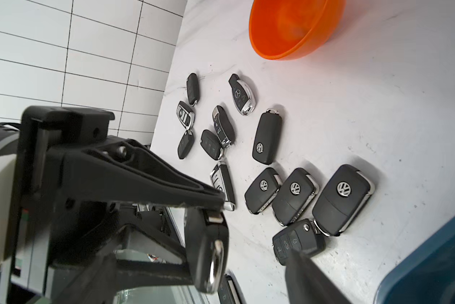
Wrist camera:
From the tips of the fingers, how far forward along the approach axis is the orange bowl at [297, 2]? It's 267 millimetres.
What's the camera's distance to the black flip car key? Around 113 millimetres.
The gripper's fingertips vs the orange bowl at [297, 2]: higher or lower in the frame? The gripper's fingertips are lower in the frame.
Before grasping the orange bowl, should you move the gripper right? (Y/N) Y
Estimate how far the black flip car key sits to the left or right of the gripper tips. Around 3 millimetres right.
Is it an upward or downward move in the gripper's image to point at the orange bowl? Move up in the image.
